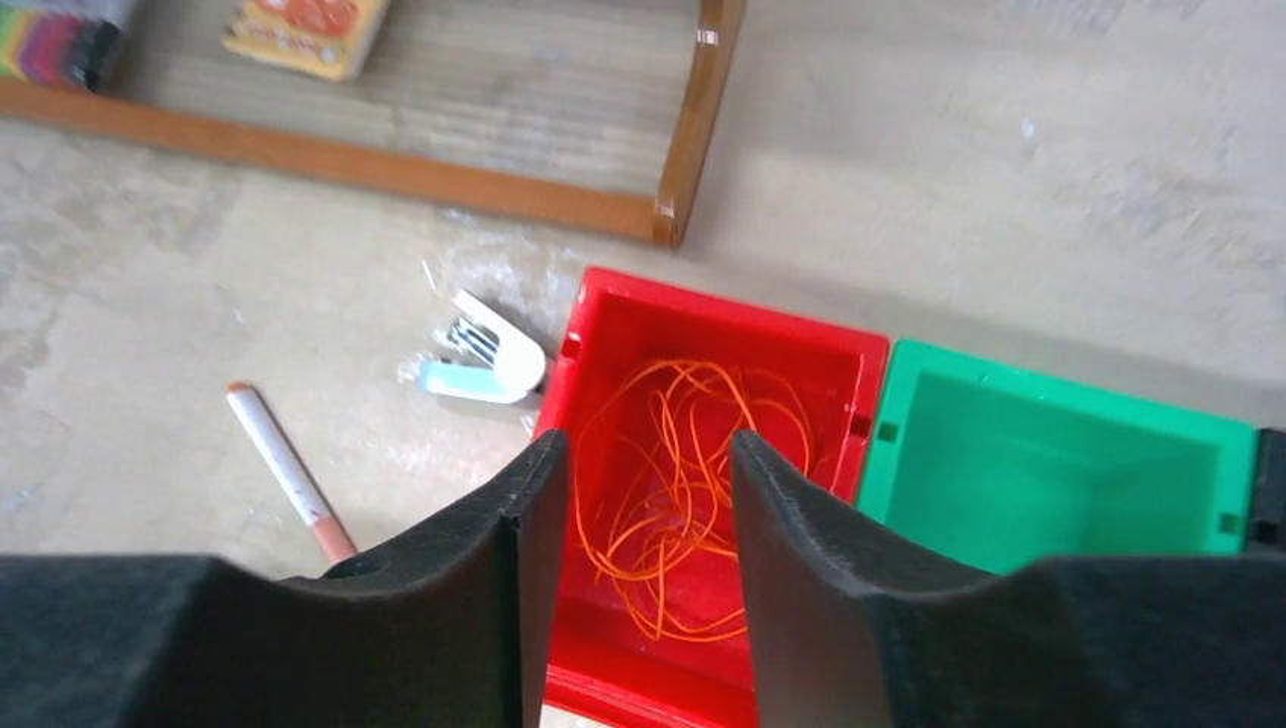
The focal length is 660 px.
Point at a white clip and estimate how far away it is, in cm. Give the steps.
Pixel: (498, 382)
Endpoints: (470, 398), (507, 321)
Span in pixels = √((507 - 470)² + (398 - 321)²) = 85 px
True span ≈ 4.1 cm
Depth = focal length · true span / span in pixels = 660 · 4.1 / 85 = 31.8 cm
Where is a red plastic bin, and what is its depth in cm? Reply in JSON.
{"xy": [631, 681], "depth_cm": 27.1}
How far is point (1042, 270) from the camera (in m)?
0.314
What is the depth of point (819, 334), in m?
0.245
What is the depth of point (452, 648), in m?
0.066
